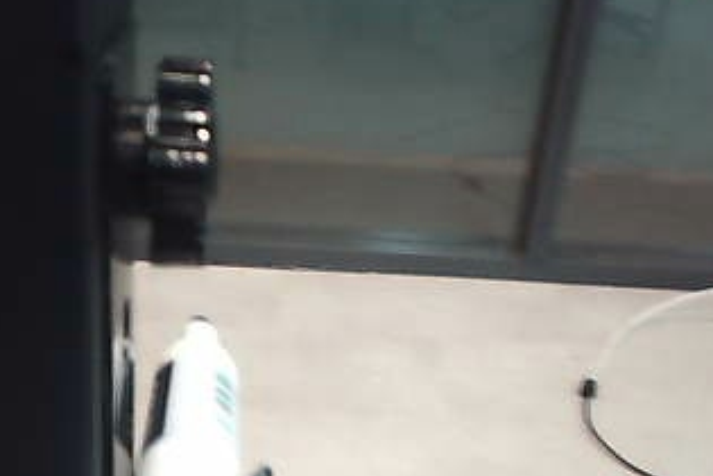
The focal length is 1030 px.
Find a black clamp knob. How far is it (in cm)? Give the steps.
Pixel: (168, 130)
Opposite edges: (116, 159), (216, 159)
Apparent span = 216 - 116 = 100 px
Real span ≈ 1.0 cm
Depth = focal length * real span / apparent span = 1030 * 1.0 / 100 = 10.3 cm
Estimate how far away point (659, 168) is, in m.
2.149
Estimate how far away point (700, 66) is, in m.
2.048
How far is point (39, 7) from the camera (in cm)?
8.7
